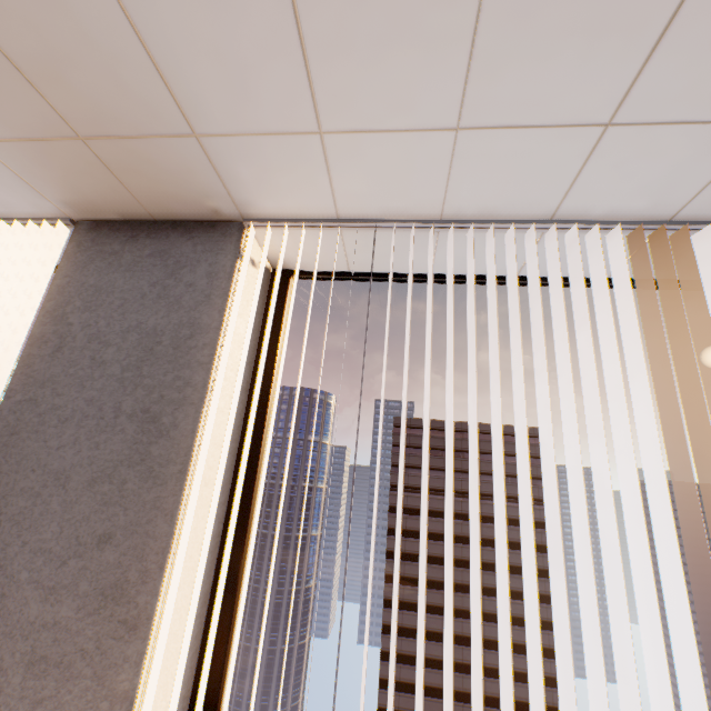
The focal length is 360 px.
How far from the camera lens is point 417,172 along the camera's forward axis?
1.47 metres

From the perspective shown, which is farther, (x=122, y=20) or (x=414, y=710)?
(x=414, y=710)

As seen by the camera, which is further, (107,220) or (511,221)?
(107,220)

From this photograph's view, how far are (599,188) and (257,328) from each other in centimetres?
178

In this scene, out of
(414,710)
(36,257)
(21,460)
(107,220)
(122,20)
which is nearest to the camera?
(122,20)

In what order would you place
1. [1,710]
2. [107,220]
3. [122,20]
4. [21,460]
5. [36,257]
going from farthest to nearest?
[36,257] → [107,220] → [21,460] → [1,710] → [122,20]

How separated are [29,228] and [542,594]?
206ft

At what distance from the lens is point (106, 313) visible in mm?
1759

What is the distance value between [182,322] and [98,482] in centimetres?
76

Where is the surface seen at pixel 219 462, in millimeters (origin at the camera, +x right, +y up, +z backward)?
(-658, -519, -1720)

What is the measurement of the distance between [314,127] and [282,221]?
0.56 metres

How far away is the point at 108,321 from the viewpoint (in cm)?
174

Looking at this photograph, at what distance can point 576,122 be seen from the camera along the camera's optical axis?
1.21 meters

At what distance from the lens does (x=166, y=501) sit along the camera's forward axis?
1431 millimetres

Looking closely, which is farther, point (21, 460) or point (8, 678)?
point (21, 460)

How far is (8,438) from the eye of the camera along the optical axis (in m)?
1.59

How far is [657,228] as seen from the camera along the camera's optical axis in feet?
5.27

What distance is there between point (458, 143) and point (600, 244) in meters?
0.99

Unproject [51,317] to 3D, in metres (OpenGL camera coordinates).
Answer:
(-1.53, 0.19, -1.79)

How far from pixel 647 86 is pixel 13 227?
10.1 ft

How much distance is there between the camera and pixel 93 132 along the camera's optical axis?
4.68 ft

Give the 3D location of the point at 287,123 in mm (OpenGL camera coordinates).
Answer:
(-252, 856, -1313)

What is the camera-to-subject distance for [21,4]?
1.03 m
